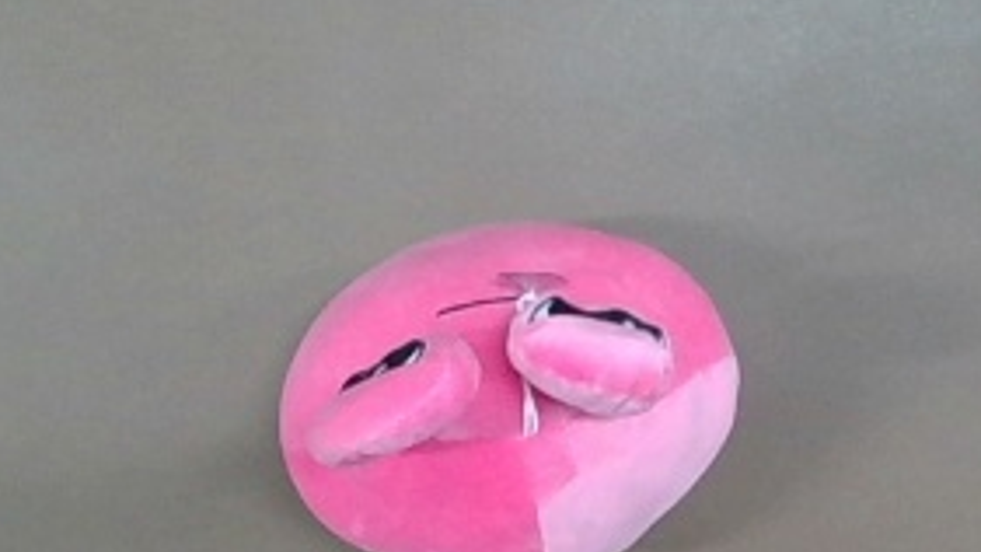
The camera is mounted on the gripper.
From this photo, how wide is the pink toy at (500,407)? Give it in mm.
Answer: 165 mm
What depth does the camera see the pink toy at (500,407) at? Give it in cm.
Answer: 47.8 cm
